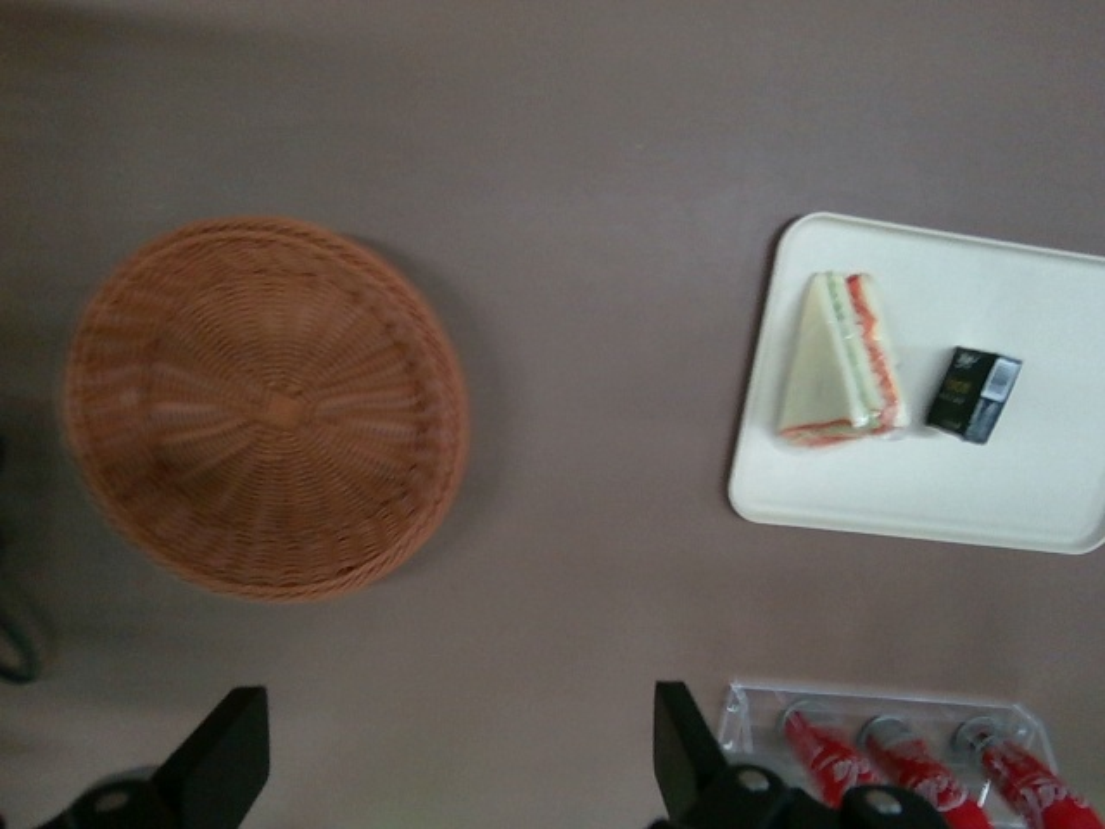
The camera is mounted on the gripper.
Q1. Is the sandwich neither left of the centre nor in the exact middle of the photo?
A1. yes

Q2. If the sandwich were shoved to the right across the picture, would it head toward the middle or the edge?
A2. the edge

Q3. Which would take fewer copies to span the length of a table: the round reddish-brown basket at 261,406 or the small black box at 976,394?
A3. the round reddish-brown basket

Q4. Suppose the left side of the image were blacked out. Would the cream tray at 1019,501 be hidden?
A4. no

